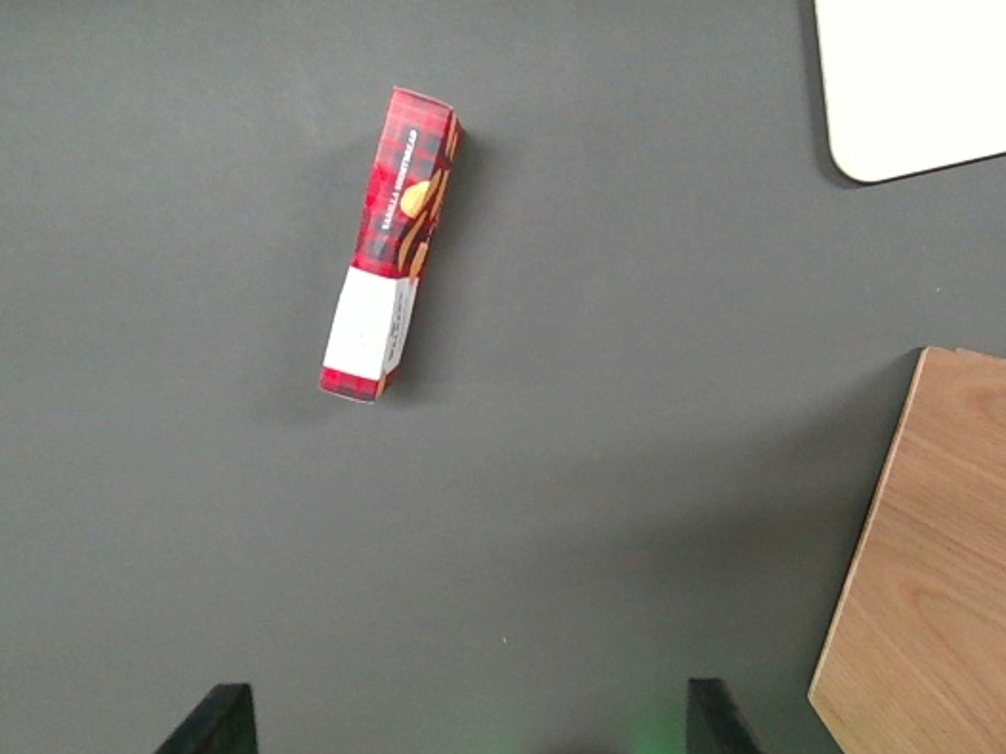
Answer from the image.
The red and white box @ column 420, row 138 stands 0.099 meters high.
